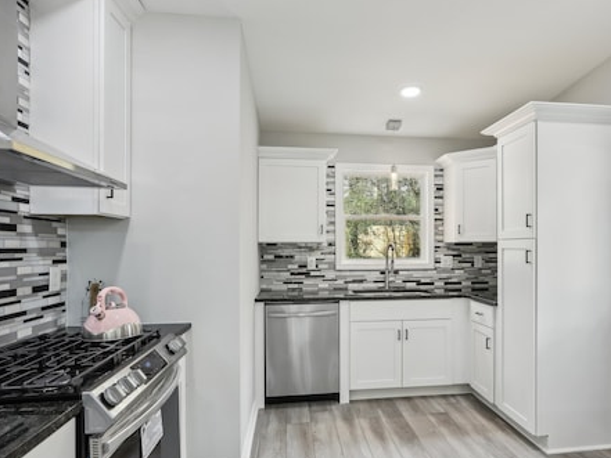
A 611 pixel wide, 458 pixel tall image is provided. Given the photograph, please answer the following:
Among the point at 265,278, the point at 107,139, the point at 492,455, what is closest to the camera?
the point at 107,139

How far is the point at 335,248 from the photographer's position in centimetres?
434

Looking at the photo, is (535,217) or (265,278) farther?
(265,278)

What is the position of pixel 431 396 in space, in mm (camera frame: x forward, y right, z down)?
(3624, 1121, 1487)

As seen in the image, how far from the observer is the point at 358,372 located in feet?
11.7

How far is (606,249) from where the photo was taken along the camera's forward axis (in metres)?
2.59

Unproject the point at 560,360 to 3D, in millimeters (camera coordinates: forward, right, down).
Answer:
(2555, 1642, 848)

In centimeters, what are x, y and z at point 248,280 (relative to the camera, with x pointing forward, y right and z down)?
(304, -39, 36)

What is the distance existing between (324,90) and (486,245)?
2.41 m

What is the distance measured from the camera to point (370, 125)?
13.7ft

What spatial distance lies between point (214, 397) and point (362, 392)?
1647 mm

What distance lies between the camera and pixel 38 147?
130cm

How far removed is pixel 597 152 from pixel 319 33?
1945 mm

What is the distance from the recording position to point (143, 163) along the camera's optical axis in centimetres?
243

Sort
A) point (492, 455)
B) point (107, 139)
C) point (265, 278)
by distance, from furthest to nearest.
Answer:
point (265, 278) → point (492, 455) → point (107, 139)

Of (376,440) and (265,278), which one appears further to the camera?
(265,278)

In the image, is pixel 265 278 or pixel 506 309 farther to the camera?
pixel 265 278

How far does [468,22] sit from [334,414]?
2928 millimetres

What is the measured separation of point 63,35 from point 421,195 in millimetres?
3403

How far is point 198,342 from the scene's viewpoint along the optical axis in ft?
7.92

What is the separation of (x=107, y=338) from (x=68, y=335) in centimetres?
25

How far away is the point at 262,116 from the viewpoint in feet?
13.4

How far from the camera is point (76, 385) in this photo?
131 centimetres
